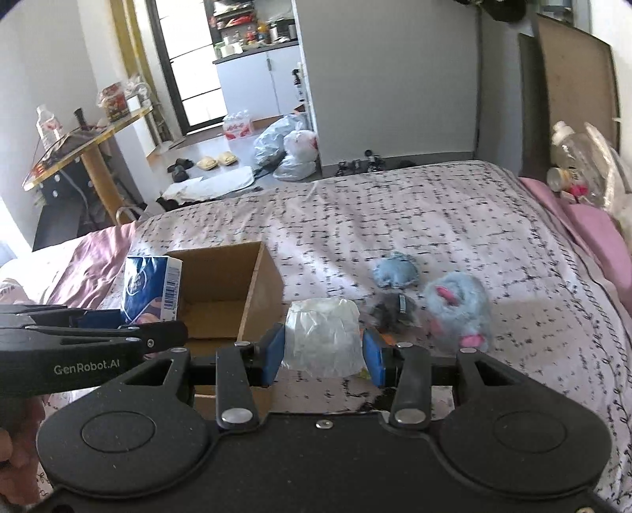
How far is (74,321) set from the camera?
147 mm

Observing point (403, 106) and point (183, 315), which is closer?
point (183, 315)

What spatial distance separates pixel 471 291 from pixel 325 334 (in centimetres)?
22.5

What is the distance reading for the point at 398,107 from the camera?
54.17 inches

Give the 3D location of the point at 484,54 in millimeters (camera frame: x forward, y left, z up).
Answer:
(1091, -838, 1078)

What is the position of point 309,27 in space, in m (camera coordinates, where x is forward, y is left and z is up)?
(1.068, 0.070, 1.094)

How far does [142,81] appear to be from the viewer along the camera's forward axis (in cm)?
229.6

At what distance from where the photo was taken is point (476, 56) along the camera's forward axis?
1138 mm

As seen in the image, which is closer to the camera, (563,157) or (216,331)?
(216,331)

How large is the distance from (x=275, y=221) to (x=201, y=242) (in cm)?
15.1

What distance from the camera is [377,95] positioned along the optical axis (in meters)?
1.33

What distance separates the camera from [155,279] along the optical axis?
0.17 m

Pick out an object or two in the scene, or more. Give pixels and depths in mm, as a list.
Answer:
- fluffy blue plush toy (458,306): 287 mm
- small pale blue pouch (395,270): 402 mm
- white crumpled packet (322,339): 134 mm

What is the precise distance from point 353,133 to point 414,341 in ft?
4.55

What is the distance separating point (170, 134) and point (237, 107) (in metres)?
1.01

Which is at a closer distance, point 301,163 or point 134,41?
point 301,163

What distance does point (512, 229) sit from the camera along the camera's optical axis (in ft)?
1.39

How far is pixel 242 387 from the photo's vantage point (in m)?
0.07
